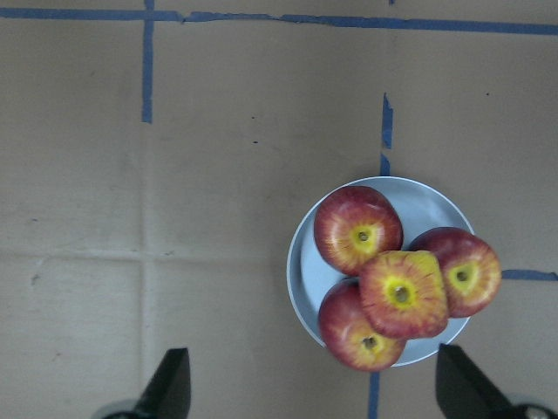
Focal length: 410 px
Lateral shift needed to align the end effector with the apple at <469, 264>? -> Right by 14.0 cm
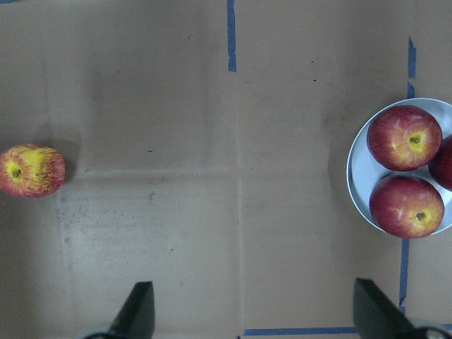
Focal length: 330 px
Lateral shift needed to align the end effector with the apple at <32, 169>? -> Left by 24.6 cm
